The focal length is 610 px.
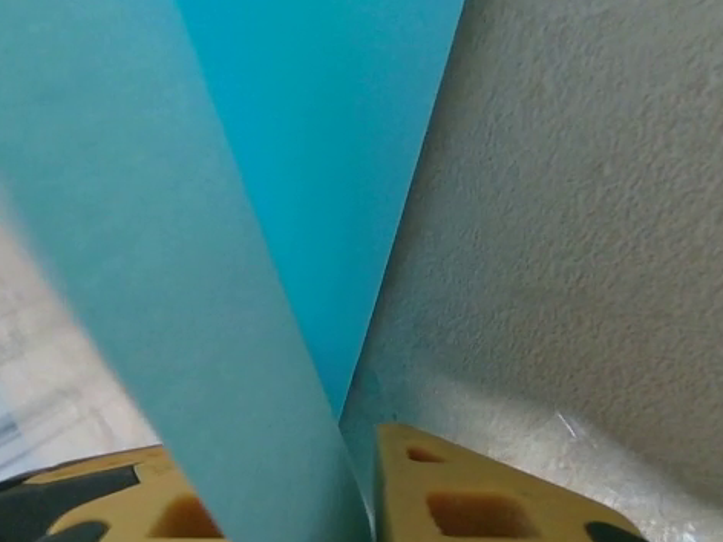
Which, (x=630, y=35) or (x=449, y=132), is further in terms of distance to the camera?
(x=449, y=132)

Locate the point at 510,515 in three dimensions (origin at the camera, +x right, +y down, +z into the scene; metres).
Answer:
(0.017, 0.029, 0.073)

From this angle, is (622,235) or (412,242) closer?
(622,235)

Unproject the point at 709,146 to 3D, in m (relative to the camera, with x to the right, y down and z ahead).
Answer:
(0.037, -0.013, 0.064)

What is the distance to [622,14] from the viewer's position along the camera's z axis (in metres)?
0.06

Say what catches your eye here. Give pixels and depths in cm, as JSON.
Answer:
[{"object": "sheet", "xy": [316, 57], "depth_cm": 9.5}]

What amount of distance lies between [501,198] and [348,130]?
2.8cm

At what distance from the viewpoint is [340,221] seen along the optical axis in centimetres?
10.8

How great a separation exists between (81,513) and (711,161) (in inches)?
3.09

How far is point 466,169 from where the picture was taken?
0.09 m

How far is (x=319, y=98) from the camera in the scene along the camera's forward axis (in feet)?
0.32

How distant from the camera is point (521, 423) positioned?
10.2 centimetres

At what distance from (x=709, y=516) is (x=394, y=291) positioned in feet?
0.19

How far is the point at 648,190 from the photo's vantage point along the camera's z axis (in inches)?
2.78

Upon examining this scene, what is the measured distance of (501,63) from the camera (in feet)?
0.25

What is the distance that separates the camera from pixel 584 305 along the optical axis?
0.08m

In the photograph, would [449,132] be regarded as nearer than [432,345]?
Yes
